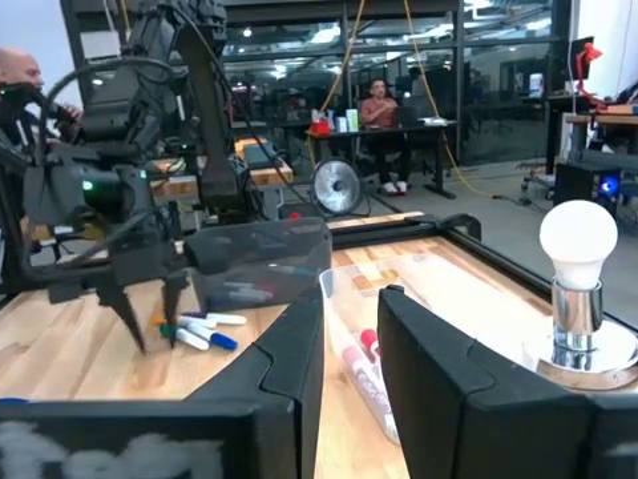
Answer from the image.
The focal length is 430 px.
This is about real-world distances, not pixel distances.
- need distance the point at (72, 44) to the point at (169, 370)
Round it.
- 153 in
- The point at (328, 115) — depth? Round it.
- 144 in
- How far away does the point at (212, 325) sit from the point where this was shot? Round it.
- 21 in
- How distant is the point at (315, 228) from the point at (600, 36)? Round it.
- 163 in
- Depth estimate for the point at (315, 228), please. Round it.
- 22 in
